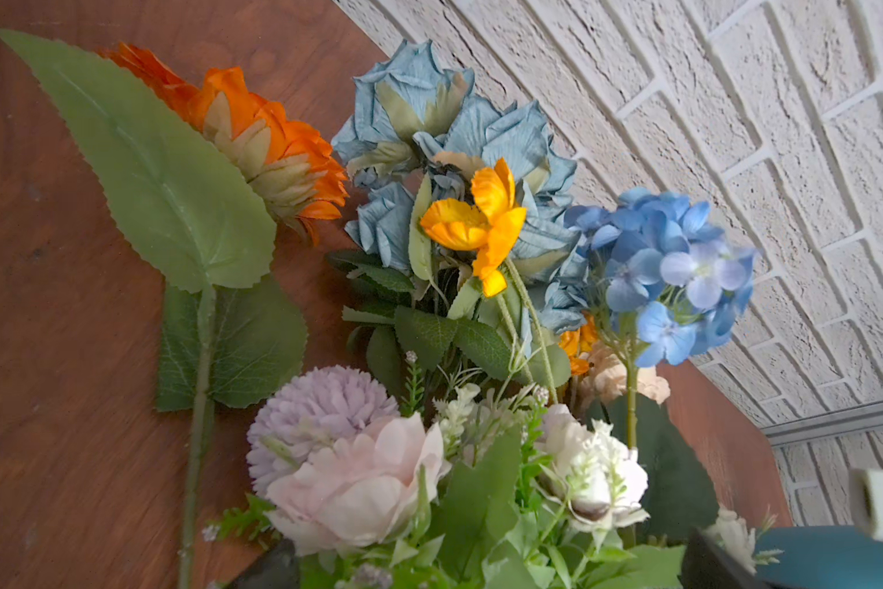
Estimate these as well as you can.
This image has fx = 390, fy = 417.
Tapping the green stem at pixel (208,306) on its right side as the camera sees it: will that move the green stem at pixel (208,306) away from the white bloom at pixel (601,480)? Yes.
To bring the green stem at pixel (208,306) toward the white bloom at pixel (601,480), should the gripper drag it rightward in the image? Yes.
